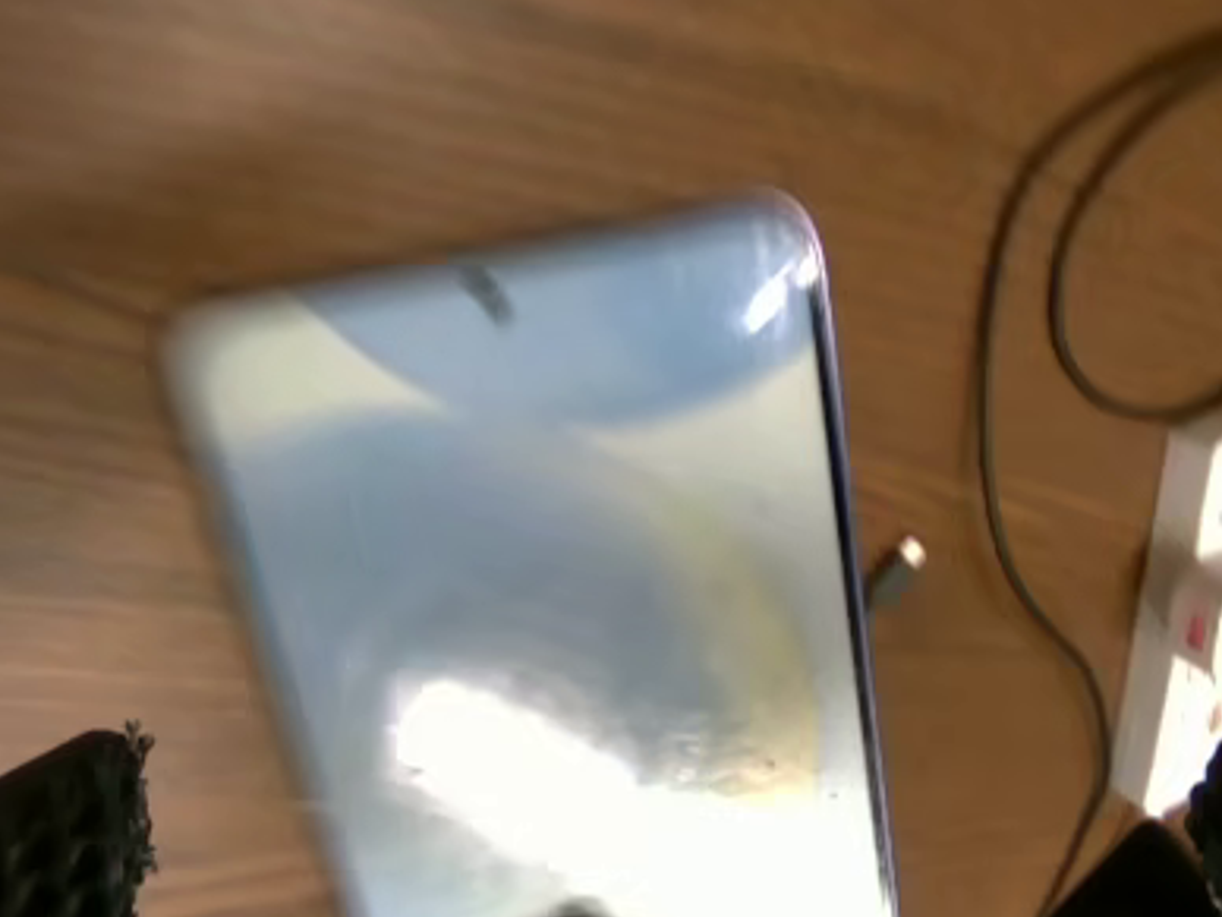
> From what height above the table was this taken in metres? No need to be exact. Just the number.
0.27
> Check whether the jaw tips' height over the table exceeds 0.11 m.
Yes
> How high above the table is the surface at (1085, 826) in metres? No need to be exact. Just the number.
0.00
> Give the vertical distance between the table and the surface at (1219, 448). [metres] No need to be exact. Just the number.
0.02
